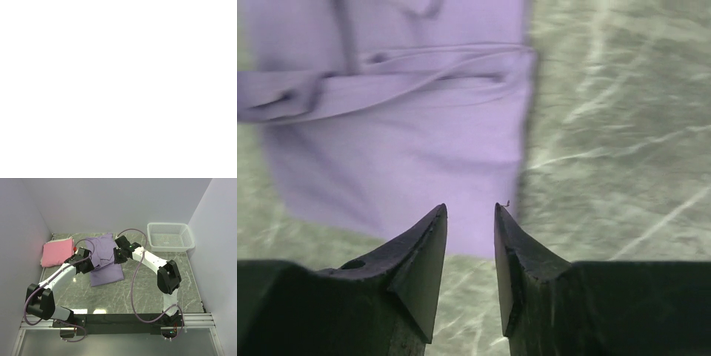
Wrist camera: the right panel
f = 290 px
point x=657, y=37 → the lavender t-shirt at x=408, y=148 length: 192 mm
point x=673, y=48 to point x=330, y=61 straight line: 251 mm
camera range to the lavender t-shirt at x=408, y=148: 244 mm
closest between point x=627, y=244 and point x=614, y=76: point x=614, y=76
point x=330, y=61/point x=657, y=37 closer to camera: point x=657, y=37
point x=382, y=232-point x=673, y=48 closer to camera: point x=673, y=48
